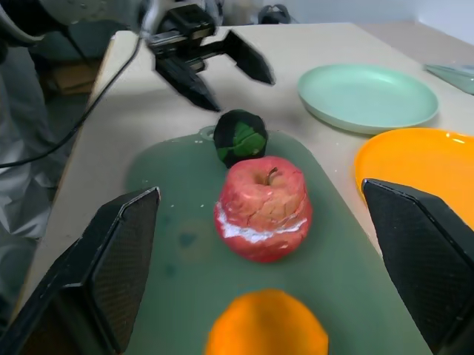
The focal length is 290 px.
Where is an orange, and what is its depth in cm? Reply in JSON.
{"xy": [266, 325], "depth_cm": 15.1}
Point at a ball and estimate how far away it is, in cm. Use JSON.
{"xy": [239, 135], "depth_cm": 27.7}
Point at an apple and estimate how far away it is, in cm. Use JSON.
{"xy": [263, 207], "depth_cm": 20.1}
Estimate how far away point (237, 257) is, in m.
0.239
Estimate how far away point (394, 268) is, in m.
0.083
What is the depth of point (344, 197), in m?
0.293
